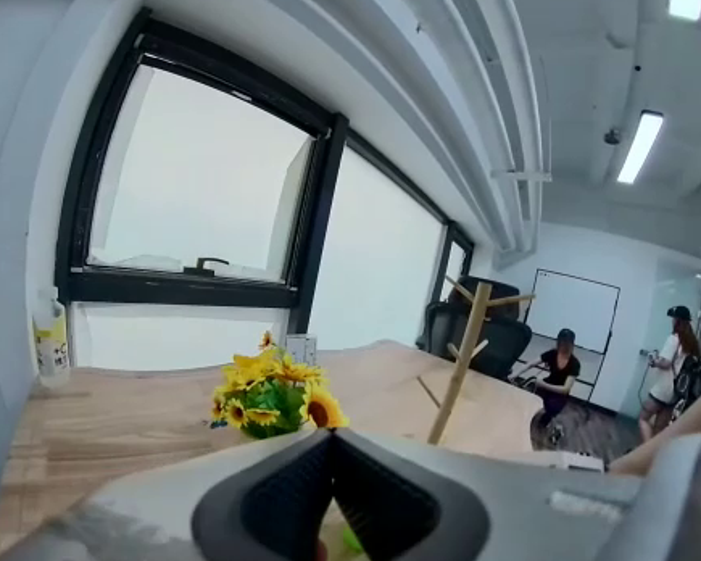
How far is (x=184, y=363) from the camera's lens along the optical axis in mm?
769

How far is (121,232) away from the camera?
58.8 cm

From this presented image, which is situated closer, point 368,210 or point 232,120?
point 232,120

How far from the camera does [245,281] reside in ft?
3.062

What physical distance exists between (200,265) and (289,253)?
396 millimetres

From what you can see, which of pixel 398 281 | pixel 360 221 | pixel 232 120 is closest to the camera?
pixel 232 120

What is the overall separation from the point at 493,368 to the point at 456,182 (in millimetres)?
1230

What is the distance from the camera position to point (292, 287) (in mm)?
1068

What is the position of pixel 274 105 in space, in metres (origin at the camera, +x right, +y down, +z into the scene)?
(-0.280, -0.699, 0.833)

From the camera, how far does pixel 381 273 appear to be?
1675 mm

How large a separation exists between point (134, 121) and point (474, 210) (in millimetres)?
2333

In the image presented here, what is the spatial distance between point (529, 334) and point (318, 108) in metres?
1.424

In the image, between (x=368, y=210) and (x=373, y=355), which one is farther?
(x=368, y=210)

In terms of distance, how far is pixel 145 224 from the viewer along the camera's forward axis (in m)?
0.645

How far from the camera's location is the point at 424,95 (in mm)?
1095

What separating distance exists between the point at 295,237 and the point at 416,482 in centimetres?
107.9

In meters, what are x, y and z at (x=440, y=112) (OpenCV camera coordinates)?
(0.513, -0.937, 1.205)

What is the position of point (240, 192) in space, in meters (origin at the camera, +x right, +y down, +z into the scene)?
(-0.425, -0.356, 0.884)

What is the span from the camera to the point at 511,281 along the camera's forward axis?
338.5 centimetres

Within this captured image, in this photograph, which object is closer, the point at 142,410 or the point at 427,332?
the point at 142,410

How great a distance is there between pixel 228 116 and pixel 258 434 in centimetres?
102.9

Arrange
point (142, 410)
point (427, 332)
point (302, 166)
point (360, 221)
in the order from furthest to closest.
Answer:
point (360, 221) → point (427, 332) → point (302, 166) → point (142, 410)

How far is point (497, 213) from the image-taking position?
240.3 centimetres
